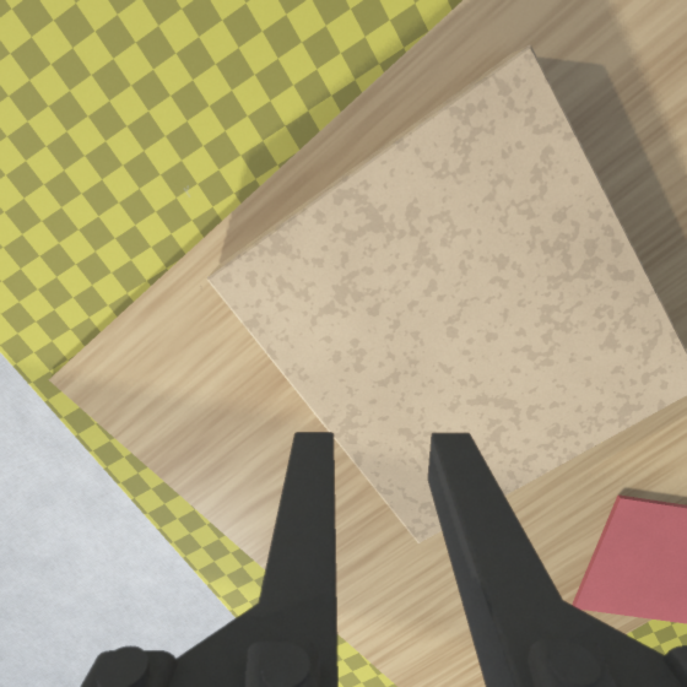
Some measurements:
depth of the box seen at (463, 297)
Answer in cm.
Answer:
18.9 cm.
depth of the spot at (391, 376)
Answer in cm.
Answer:
19.9 cm.
From the camera, how far is the spot at (55, 265)? Answer in cm.
Answer:
20.7 cm.
The spot at (34, 74) and the tile seen at (639, 562): which is further from the camera?
Answer:
The tile seen at (639, 562).
Which is farther away in this picture, the spot at (53, 681) or the spot at (463, 304)?
Answer:
The spot at (53, 681).
Please determine how far apart the tile seen at (639, 562) and the spot at (55, 265) are. Answer in cm.
Answer:
27.5 cm.
In this image, is the spot at (578, 452) over 10 cm away from the camera? Reply YES or NO.
Answer:
YES.
